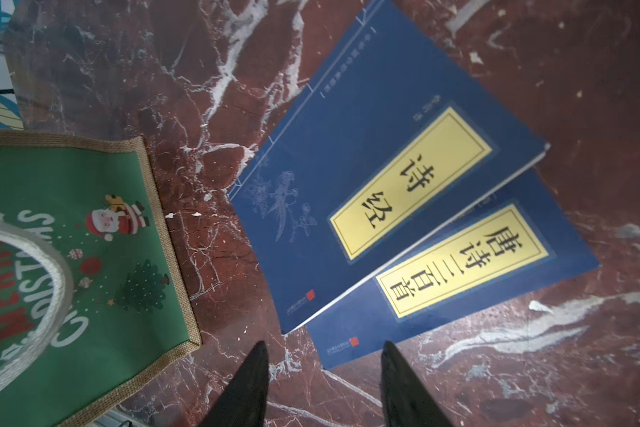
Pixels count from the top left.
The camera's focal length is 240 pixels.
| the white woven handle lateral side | left |
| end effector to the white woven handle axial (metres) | 0.09 |
